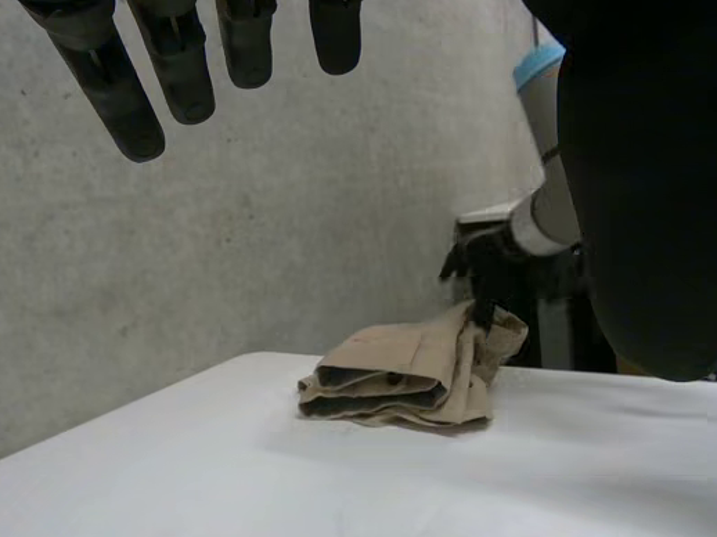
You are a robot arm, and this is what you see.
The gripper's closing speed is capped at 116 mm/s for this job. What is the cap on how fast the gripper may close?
116 mm/s
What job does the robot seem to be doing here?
Folding or handling a garment
what is distance of the point at (169, 205) to the camera
(in centimeters)
87.2 cm.
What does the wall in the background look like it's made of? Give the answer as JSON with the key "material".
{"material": "concrete"}
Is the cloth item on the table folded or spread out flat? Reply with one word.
Folded
